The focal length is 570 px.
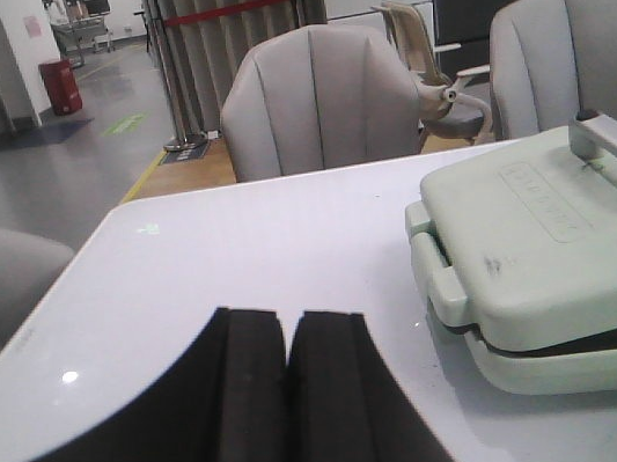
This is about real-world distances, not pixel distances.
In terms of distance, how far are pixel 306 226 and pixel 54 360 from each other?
0.344 metres

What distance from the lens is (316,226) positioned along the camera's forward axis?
0.754 metres

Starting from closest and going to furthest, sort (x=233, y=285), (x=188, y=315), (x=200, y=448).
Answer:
(x=200, y=448)
(x=188, y=315)
(x=233, y=285)

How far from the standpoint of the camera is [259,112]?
1433 mm

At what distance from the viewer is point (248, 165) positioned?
4.703 ft

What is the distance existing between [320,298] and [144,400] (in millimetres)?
515

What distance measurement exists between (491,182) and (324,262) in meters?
0.224

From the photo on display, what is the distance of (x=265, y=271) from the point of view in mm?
666

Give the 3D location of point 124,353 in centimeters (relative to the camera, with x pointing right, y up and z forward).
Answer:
(-18.2, -12.1, 55.9)

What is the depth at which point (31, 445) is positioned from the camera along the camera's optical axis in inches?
18.11

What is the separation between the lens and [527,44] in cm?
130.8

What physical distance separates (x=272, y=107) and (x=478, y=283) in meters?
1.132

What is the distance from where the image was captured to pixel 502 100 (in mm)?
1252

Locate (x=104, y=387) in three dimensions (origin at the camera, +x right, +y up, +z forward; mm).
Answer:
(-185, -142, 515)

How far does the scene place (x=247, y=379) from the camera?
0.302 ft

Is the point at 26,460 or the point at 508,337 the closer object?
the point at 508,337

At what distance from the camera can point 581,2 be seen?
1.327 metres

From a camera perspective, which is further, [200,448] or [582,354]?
[582,354]

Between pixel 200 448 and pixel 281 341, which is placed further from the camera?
pixel 281 341

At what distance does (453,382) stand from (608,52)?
1.164 meters

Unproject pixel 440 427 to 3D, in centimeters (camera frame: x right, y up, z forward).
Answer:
(9.4, -14.0, 41.3)

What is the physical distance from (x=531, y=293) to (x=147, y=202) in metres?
0.712

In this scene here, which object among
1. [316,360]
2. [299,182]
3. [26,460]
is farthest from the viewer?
[299,182]
